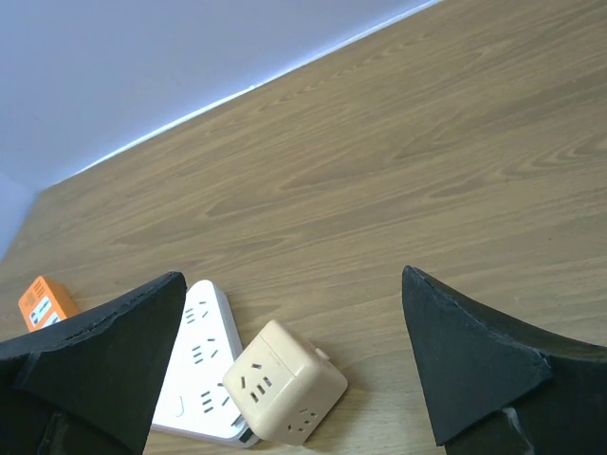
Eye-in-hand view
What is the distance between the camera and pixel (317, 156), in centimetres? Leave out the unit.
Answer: 42.4
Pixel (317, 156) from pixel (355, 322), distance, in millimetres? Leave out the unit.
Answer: 205
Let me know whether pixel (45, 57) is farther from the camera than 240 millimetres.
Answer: Yep
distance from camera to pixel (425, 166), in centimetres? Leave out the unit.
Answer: 34.2
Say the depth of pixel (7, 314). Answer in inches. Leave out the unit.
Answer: 23.4
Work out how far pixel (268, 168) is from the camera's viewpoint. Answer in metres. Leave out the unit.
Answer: 0.458
